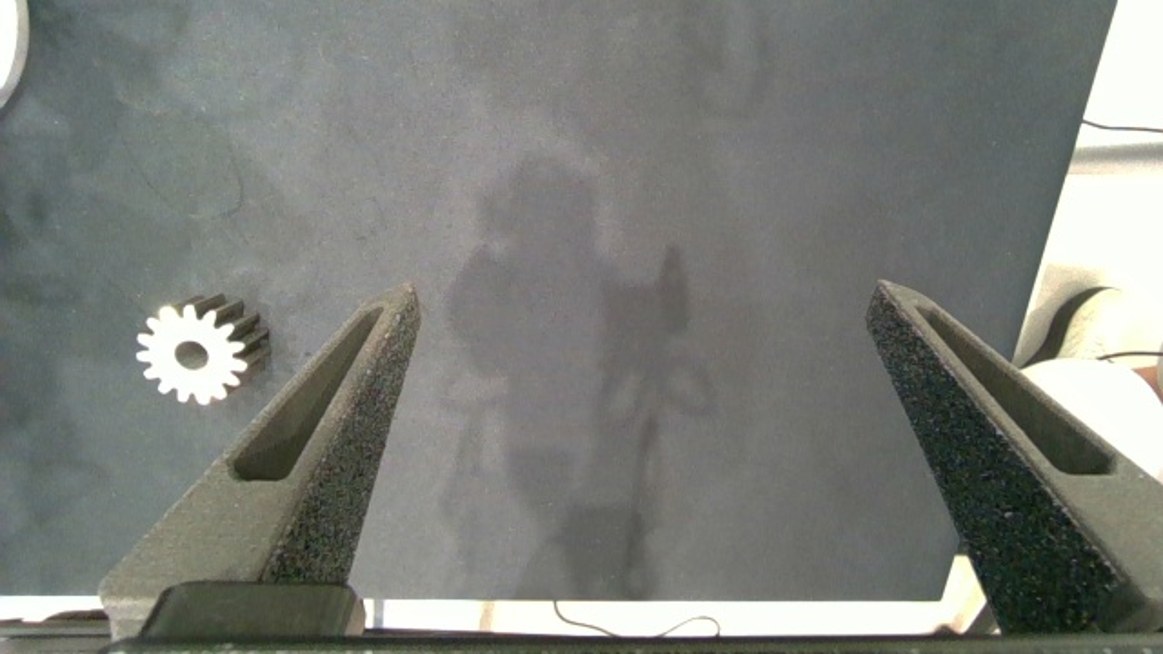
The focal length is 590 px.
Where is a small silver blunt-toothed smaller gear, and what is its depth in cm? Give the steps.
Position in the image: (208, 342)
Edges: (167, 306), (236, 386)
Size in the image = √((236 - 167)² + (386 - 306)²) = 106 px
Actual size ≈ 4.9 cm
Depth = focal length × actual size / size in the image = 590 × 4.9 / 106 = 27.3 cm
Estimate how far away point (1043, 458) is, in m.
0.079
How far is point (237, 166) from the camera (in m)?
0.297
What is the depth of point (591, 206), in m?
0.320
